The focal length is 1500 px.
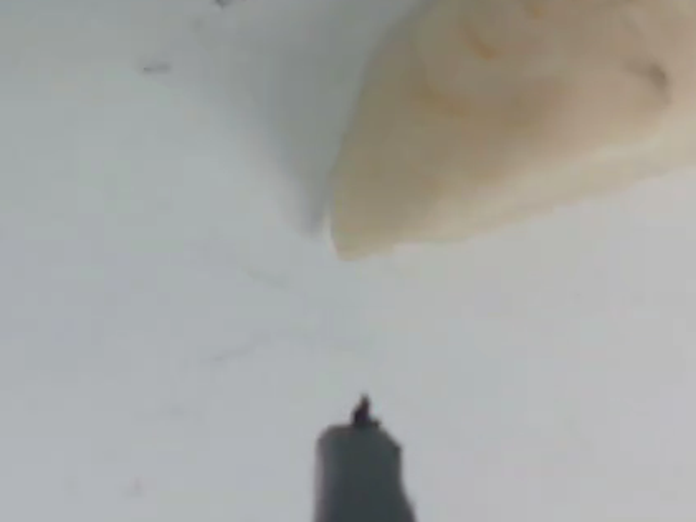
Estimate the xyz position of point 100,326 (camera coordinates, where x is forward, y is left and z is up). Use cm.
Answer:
(20.1, 3.3, -0.9)

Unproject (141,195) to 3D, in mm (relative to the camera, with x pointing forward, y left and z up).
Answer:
(197, 27, 9)

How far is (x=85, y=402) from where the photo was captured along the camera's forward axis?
203 mm

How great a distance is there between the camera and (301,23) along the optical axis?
19.4 cm

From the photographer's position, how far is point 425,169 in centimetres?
18.5

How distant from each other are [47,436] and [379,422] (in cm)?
4.6

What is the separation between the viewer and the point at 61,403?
203 millimetres

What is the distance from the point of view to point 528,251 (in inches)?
8.12

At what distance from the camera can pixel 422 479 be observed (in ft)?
0.698

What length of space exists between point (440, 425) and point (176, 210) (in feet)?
0.155

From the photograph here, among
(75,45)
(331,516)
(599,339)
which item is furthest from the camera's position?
(599,339)

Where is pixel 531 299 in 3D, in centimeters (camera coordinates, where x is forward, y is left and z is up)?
(20.8, -2.4, -0.5)

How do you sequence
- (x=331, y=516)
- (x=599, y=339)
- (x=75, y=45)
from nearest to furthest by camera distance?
(x=331, y=516), (x=75, y=45), (x=599, y=339)

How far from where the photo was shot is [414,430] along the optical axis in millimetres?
211

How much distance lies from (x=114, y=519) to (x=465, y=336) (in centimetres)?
5.4

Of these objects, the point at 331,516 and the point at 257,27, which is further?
the point at 257,27

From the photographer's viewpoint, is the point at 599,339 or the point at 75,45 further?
the point at 599,339

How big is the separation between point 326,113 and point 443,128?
2.0 cm

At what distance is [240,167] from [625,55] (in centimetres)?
5.1

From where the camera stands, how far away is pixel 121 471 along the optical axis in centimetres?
20.7

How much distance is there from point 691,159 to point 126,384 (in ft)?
0.257

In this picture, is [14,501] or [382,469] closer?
[382,469]

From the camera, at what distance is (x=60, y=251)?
7.77 inches
